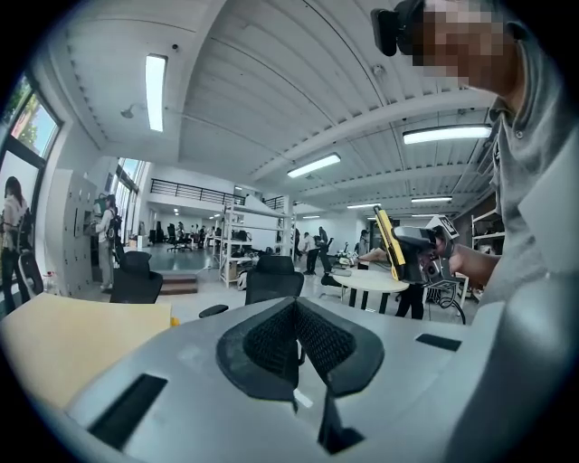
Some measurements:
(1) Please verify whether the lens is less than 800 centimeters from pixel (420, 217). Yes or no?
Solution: Yes
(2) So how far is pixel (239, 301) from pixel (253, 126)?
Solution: 3156 millimeters
